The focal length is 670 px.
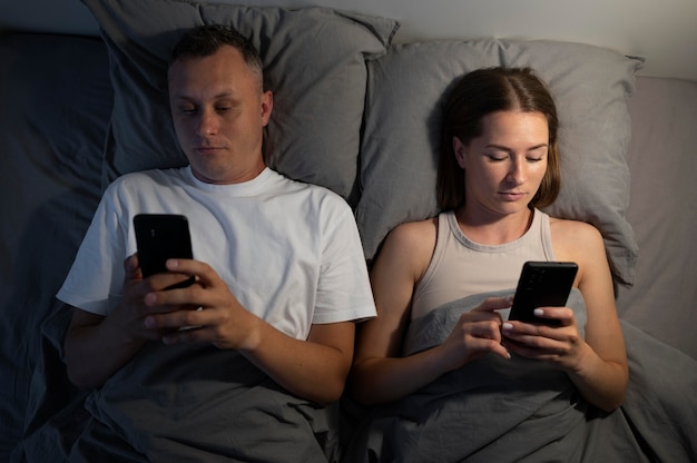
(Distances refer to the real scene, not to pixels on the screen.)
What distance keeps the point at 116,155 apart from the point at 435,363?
34.5 inches

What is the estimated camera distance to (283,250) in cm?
137

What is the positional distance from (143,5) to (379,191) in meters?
0.67

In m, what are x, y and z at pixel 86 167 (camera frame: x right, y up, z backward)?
(-0.64, 0.16, -1.65)

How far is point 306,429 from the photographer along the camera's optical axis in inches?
51.1

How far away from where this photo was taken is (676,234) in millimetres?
1616

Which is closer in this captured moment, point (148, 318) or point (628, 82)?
point (148, 318)

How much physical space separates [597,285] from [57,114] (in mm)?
1341

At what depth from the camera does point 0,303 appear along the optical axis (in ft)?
5.00

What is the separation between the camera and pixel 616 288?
5.08 feet

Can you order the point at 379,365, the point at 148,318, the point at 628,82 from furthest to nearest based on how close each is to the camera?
the point at 628,82 → the point at 379,365 → the point at 148,318

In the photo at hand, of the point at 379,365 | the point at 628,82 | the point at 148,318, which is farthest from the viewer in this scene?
the point at 628,82

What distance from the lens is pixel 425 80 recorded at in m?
1.53

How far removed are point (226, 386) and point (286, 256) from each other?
281 millimetres

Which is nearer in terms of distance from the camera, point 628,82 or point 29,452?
point 29,452

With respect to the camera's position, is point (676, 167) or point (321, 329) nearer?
point (321, 329)

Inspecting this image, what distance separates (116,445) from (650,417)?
104 centimetres

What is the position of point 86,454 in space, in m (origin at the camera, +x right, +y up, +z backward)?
(-0.48, -0.41, -1.23)

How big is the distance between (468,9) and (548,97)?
1.10ft

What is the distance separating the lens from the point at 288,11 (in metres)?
1.54

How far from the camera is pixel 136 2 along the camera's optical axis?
1499 mm

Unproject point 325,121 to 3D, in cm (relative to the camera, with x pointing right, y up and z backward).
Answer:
(-5, 24, -150)

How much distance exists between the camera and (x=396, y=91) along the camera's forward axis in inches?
60.6
